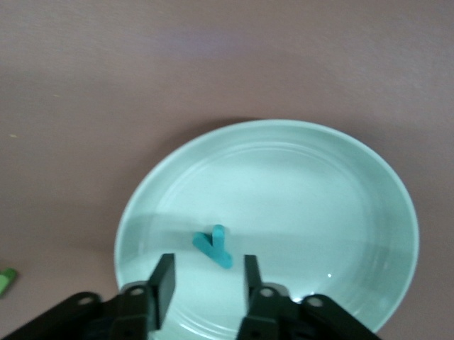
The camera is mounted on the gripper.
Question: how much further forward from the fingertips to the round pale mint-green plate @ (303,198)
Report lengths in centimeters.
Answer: approximately 2.9 centimeters

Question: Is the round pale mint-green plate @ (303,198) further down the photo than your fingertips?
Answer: no

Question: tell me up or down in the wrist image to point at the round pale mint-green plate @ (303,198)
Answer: up

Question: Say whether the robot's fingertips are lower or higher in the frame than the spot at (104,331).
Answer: higher

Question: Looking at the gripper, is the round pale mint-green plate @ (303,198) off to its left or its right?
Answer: right

